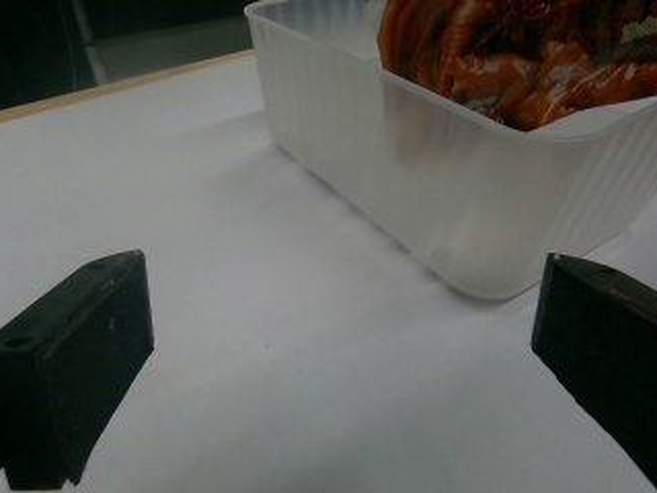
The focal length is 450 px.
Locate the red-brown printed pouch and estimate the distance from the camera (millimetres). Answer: [543, 52], 178 mm
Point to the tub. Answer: [481, 194]
